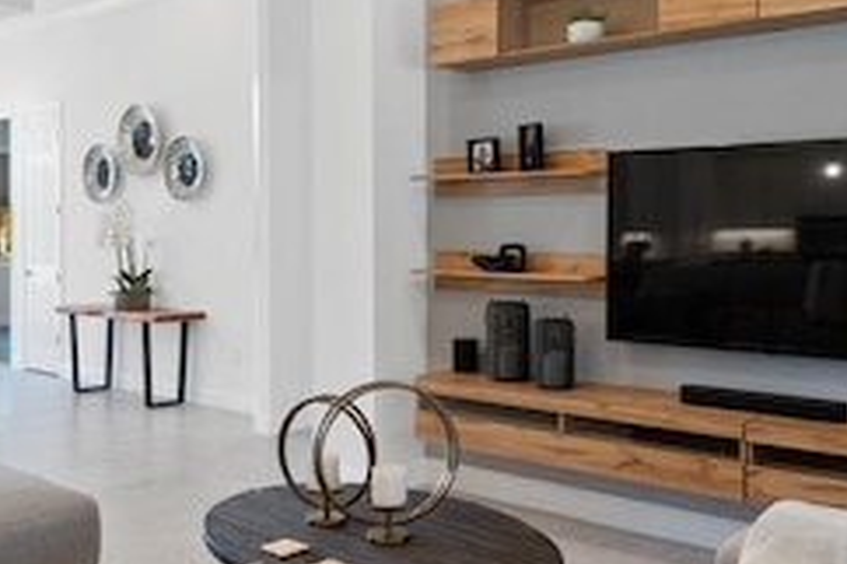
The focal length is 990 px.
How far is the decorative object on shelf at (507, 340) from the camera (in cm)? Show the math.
Edges: (507, 298), (507, 382)
Actual span ≈ 37.0 cm
Span in pixels = 382 - 298 = 84 px
Distance from the camera = focal length × actual span / span in pixels = 990 × 37.0 / 84 = 436.1 cm
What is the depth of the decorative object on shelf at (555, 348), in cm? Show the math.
Edges: (554, 315), (554, 390)
Actual span ≈ 31.7 cm
Span in pixels = 390 - 315 = 75 px
Distance from the camera = focal length × actual span / span in pixels = 990 × 31.7 / 75 = 418.4 cm
